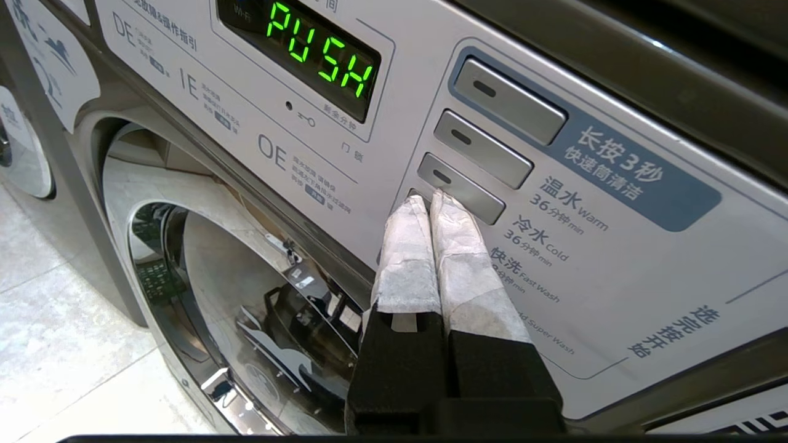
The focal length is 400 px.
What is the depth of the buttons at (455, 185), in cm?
12.5
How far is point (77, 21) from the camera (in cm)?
20.8
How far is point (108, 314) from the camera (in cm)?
93.7
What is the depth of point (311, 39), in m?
0.12
